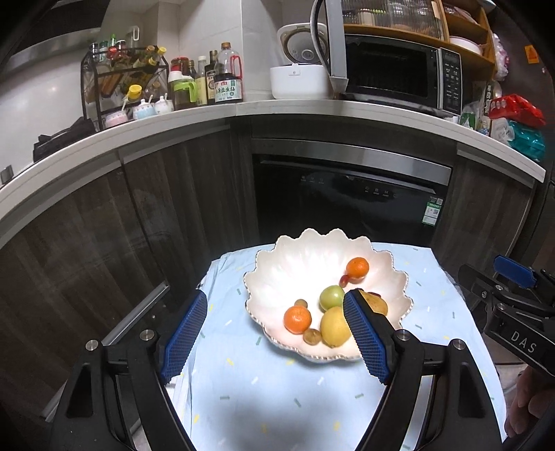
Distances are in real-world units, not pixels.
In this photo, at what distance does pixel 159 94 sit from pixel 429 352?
0.910 metres

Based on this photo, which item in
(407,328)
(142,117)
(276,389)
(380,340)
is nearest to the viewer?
(380,340)

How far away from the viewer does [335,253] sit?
1.428ft

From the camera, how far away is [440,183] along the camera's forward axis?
415 mm

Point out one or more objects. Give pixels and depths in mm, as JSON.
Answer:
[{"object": "yellow fruit", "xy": [334, 326], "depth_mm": 279}, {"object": "white scalloped bowl", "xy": [277, 274], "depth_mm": 402}, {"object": "light blue patterned cloth", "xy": [270, 389], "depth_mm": 247}, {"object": "black dishwasher", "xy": [347, 204], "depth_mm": 587}, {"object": "white counter", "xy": [173, 125], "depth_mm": 379}, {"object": "green apple", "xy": [331, 297], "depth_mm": 328}]

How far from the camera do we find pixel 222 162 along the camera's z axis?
0.591 meters

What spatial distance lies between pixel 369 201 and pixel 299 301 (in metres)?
0.362

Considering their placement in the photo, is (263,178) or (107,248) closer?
(107,248)

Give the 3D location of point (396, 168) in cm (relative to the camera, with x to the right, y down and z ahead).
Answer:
(31.0, -17.3, 46.2)

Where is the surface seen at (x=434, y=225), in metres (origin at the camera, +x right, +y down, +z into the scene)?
(0.448, -0.031, 0.480)

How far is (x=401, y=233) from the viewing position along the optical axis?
1.800 feet

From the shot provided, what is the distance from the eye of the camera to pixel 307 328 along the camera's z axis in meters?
0.306

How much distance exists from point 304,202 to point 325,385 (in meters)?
0.515

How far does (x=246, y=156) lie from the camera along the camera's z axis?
0.646m

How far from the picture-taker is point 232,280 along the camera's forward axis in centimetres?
42.2

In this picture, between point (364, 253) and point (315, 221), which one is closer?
point (364, 253)

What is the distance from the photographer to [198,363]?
10.76 inches

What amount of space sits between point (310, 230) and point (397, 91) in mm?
579
